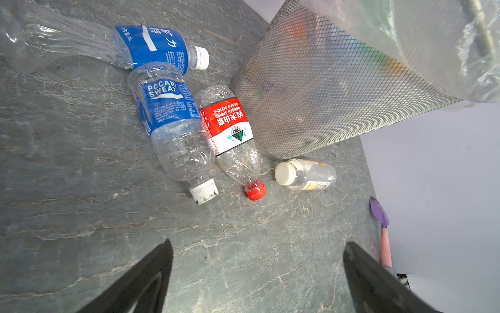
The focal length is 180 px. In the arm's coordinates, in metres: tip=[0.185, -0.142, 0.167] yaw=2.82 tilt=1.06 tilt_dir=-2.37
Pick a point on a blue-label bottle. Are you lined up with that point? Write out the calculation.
Blue-label bottle: pixel (173, 122)
Spot straight below the gripper: (166, 248)
Error right in the picture ≈ -0.029 m (measured parallel to the ground, though from here the point appears right of the landing spot)
Error up in the picture ≈ 0.120 m
Picture right, in the arm's axes = (cos(yaw), sin(yaw)) = (cos(2.82), sin(2.82)) = (-0.949, 0.316)
Picture up, in the arm's axes = (-sin(yaw), cos(yaw)) = (-0.316, -0.949)
Move = error right · picture right + error up · picture up = -0.029 · (-0.949, 0.316) + 0.120 · (-0.316, -0.949) = (-0.010, -0.123) m
Goal = tip + move = (0.185, -0.142) + (-0.010, -0.123) = (0.175, -0.265) m
Distance to move = √((-0.010)² + (-0.123)²) = 0.123 m
Lined up (within 0.02 m)? 0.123 ≥ 0.02, so no
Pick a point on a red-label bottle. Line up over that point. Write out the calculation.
Red-label bottle: pixel (230, 127)
Spot straight below the gripper: (166, 248)
Error right in the picture ≈ 0.046 m
Error up in the picture ≈ 0.144 m
Picture right, in the arm's axes = (cos(yaw), sin(yaw)) = (cos(2.82), sin(2.82)) = (-0.949, 0.316)
Picture up, in the arm's axes = (-sin(yaw), cos(yaw)) = (-0.316, -0.949)
Move = error right · picture right + error up · picture up = 0.046 · (-0.949, 0.316) + 0.144 · (-0.316, -0.949) = (-0.089, -0.122) m
Goal = tip + move = (0.185, -0.142) + (-0.089, -0.122) = (0.096, -0.264) m
Distance to move = √((-0.089)² + (-0.122)²) = 0.151 m
Lined up before moving (within 0.02 m)? 0.151 ≥ 0.02, so no
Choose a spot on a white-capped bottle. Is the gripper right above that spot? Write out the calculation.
White-capped bottle: pixel (305, 174)
Spot straight below the gripper: (166, 248)
Error right in the picture ≈ 0.207 m
Error up in the picture ≈ 0.109 m
Picture right, in the arm's axes = (cos(yaw), sin(yaw)) = (cos(2.82), sin(2.82)) = (-0.949, 0.316)
Picture up, in the arm's axes = (-sin(yaw), cos(yaw)) = (-0.316, -0.949)
Move = error right · picture right + error up · picture up = 0.207 · (-0.949, 0.316) + 0.109 · (-0.316, -0.949) = (-0.231, -0.038) m
Goal = tip + move = (0.185, -0.142) + (-0.231, -0.038) = (-0.046, -0.180) m
Distance to move = √((-0.231)² + (-0.038)²) = 0.234 m
Lined up (within 0.02 m)? 0.234 ≥ 0.02, so no
